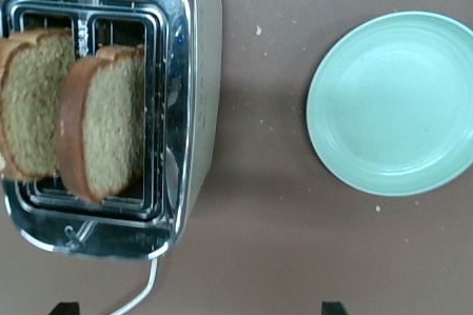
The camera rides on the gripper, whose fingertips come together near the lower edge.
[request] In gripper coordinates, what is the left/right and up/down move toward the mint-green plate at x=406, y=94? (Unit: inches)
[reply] Right by 8.0 in / up by 4.1 in
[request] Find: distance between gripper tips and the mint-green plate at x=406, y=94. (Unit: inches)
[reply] About 14.5 in
